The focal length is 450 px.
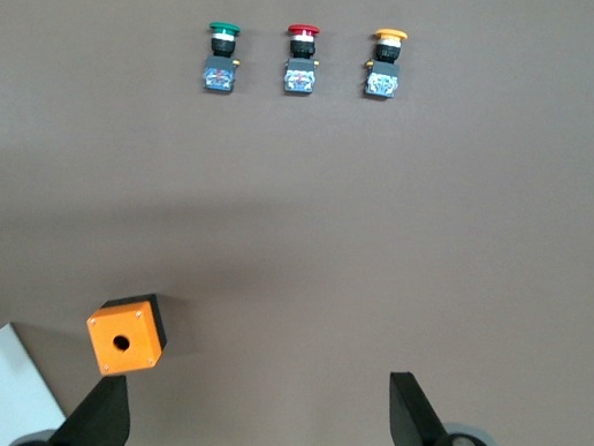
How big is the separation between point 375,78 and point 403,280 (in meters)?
0.273

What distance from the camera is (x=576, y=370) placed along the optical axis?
2.154 ft

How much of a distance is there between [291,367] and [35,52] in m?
0.542

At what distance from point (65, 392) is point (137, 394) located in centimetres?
10.6

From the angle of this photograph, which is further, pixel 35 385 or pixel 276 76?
pixel 35 385

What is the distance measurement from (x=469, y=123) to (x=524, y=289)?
0.247 metres

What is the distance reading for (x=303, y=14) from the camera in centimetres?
55.2

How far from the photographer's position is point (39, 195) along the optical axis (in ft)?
1.923

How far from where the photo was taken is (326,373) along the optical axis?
0.648 m

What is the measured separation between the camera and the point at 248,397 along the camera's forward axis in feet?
2.139

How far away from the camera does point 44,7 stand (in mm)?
541

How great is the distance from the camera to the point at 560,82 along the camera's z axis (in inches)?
22.68

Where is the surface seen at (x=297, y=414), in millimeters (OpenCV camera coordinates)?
(1, 283, 660)

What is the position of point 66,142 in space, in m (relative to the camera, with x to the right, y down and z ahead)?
(-0.303, -0.106, 0.574)

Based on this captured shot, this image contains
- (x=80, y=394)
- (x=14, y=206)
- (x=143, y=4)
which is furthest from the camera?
(x=80, y=394)

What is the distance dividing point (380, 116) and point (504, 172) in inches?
7.24

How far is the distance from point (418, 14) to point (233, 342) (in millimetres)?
502

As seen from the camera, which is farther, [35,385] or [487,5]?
[35,385]

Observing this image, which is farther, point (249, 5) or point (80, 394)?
point (80, 394)

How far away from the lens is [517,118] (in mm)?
584

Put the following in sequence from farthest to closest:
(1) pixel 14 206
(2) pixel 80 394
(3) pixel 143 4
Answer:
(2) pixel 80 394 → (1) pixel 14 206 → (3) pixel 143 4

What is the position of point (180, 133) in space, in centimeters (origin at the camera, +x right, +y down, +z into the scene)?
(-15.2, -11.7, 57.6)

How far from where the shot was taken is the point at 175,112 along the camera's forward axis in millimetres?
571
